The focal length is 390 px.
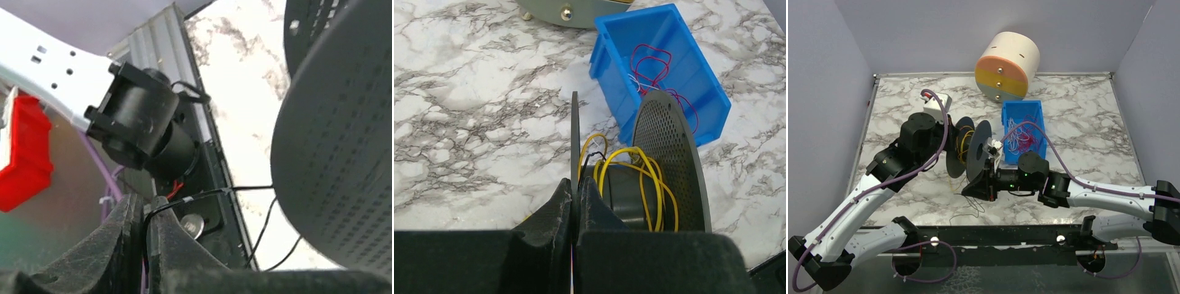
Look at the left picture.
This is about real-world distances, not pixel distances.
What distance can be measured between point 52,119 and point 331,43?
0.639 m

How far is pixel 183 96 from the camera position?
50.4 centimetres

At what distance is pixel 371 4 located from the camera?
2.89 inches

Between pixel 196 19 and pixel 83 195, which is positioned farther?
pixel 196 19

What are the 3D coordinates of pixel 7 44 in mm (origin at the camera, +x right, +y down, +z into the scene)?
(-161, -88, 321)

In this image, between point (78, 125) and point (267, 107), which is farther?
point (267, 107)

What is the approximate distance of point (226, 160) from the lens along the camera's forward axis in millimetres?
441

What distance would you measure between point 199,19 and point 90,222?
0.331 m

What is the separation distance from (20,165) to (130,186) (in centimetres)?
17.1

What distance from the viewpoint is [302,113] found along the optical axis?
9.6 centimetres

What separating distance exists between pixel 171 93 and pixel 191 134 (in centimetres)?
11.1

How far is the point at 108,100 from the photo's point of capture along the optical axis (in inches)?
13.68

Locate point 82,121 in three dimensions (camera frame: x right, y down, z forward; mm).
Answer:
(-102, -23, 344)

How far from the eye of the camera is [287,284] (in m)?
0.034

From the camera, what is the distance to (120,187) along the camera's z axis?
1.642 feet

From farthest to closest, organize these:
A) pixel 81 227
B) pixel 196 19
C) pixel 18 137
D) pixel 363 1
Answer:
pixel 196 19 → pixel 18 137 → pixel 81 227 → pixel 363 1

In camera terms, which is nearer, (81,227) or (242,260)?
(242,260)

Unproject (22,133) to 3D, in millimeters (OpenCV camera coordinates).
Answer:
(-260, -21, 566)

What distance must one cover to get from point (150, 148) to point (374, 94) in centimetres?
28.9

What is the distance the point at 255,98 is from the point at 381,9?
1.282ft

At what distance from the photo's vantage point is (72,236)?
50.5 cm

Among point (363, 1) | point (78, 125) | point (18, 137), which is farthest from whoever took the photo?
point (18, 137)

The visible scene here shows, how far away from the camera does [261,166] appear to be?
415mm
